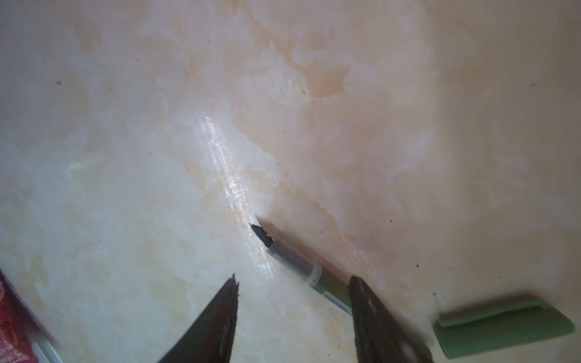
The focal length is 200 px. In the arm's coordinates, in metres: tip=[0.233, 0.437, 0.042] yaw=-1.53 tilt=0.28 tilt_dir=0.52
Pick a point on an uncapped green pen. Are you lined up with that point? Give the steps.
Uncapped green pen: at (296, 261)
Spot straight below the gripper: (295, 263)
Gap right in the image ≈ 0.000 m
Gap up in the image ≈ 0.001 m
Image right, in the arm's axes = (cos(yaw), sin(yaw)) = (cos(-1.53), sin(-1.53)) = (0.041, -0.999)
Image up, in the arm's axes = (-sin(yaw), cos(yaw)) = (0.999, 0.041)
Move = gap right · image right + gap up · image up = 0.000 · (0.041, -0.999) + 0.001 · (0.999, 0.041) = (0.001, 0.000) m
Target = tip + move = (0.233, 0.437) + (0.001, 0.000) = (0.234, 0.437) m
Length of the move = √(0.001² + 0.000²) = 0.001 m
Lined up (within 0.02 m)? 0.001 < 0.02, so yes
